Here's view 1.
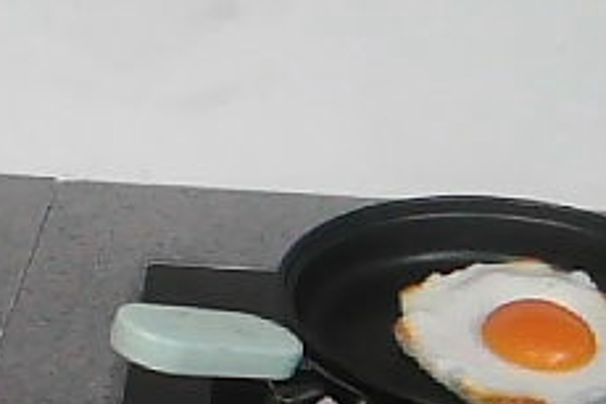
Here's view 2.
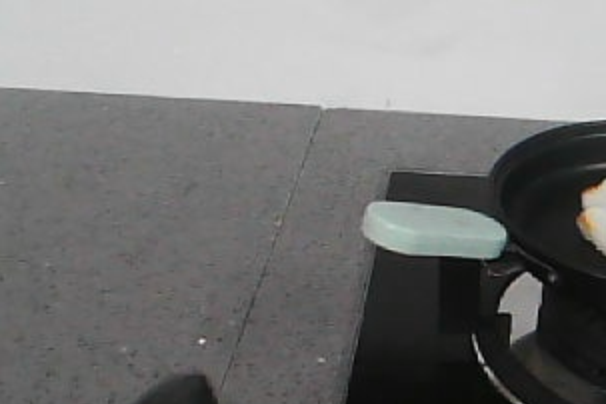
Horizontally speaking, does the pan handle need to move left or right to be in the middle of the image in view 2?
left
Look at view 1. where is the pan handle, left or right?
left
